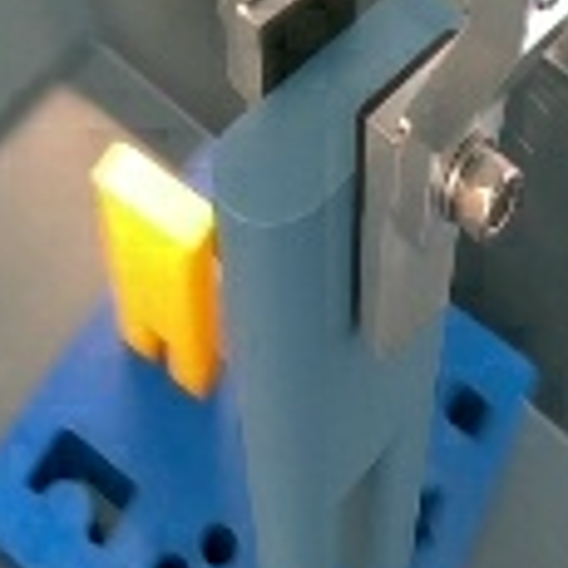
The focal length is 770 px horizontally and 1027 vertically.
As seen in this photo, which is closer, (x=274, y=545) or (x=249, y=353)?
(x=249, y=353)

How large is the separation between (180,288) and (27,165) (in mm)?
233

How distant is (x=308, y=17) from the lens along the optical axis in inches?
5.60

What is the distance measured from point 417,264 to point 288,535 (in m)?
0.064

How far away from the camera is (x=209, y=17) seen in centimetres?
53.5

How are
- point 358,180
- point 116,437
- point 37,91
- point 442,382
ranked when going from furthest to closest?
point 37,91 > point 442,382 > point 116,437 > point 358,180

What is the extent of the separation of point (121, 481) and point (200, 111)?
23.9cm

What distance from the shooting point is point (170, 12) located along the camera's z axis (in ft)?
1.822

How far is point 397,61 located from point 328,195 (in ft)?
0.085

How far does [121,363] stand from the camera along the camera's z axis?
0.428 m

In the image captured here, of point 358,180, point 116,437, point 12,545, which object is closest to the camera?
point 358,180

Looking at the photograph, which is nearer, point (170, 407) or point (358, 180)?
point (358, 180)

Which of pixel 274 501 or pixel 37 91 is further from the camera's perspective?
pixel 37 91

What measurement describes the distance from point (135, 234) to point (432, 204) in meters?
0.249

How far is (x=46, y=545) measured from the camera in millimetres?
380

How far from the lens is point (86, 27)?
60.0 centimetres

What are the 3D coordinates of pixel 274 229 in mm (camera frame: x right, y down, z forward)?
(-2, -6, 128)

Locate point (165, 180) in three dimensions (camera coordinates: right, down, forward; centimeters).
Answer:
(-5.3, -3.4, 35.4)

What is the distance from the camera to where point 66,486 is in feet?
1.292

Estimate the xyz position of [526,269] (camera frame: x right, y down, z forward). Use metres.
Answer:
(0.146, -0.006, 0.463)

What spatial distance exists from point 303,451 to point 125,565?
0.245 metres

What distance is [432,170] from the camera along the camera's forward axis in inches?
4.85

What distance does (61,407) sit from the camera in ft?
1.359
